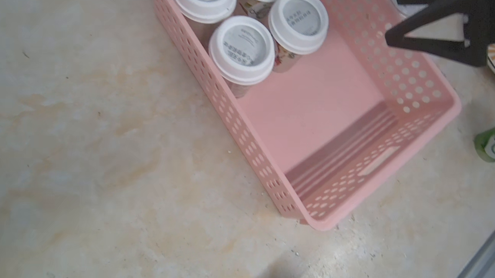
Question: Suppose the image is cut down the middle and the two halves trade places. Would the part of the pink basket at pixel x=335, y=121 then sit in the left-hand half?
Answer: yes

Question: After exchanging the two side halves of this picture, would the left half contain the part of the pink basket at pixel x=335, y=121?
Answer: yes

